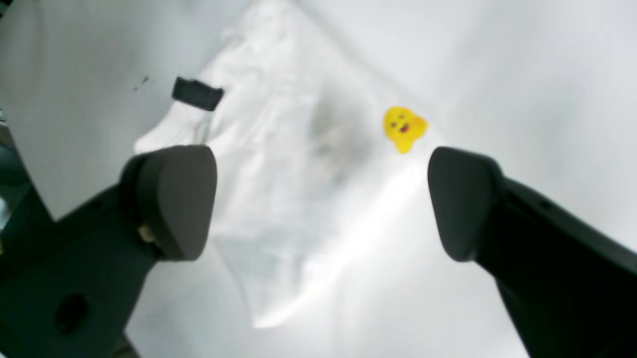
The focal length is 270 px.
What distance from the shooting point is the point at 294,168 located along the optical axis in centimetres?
28.5

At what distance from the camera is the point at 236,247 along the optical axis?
11.24 inches

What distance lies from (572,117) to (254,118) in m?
0.303

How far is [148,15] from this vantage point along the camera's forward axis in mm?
362

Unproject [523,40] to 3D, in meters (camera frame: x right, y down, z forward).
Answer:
(0.196, -0.133, 0.258)

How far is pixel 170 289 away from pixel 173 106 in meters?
0.203

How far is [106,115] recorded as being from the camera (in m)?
0.351

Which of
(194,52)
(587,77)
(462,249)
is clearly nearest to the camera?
(462,249)

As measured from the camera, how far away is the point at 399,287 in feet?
0.818

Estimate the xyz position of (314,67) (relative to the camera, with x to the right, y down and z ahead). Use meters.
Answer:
(-0.005, -0.122, 0.298)

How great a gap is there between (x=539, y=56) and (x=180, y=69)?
0.388 m

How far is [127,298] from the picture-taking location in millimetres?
62

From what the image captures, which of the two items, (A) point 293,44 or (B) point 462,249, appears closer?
(B) point 462,249

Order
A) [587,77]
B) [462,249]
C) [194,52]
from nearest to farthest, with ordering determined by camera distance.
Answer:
[462,249], [587,77], [194,52]

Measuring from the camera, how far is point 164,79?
34.0 cm

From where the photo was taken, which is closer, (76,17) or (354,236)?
(354,236)

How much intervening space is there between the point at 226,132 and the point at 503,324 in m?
0.318

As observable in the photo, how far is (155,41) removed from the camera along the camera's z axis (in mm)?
353

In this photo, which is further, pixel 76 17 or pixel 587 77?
pixel 76 17

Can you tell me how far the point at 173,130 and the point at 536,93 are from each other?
368 millimetres

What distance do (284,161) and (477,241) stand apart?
0.234m

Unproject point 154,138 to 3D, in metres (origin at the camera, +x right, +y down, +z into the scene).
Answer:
(-0.187, -0.046, 0.309)

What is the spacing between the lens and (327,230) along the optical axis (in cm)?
26.9
